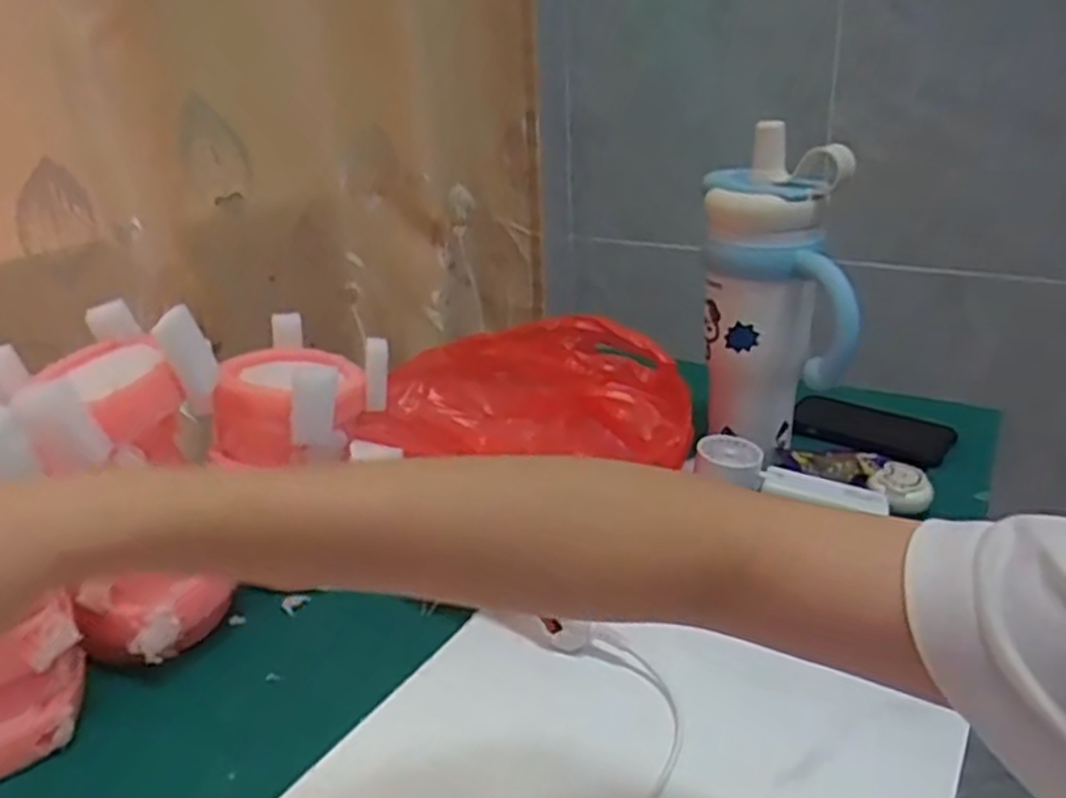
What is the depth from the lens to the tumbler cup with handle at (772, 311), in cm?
69.9
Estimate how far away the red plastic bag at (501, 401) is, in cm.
72.2
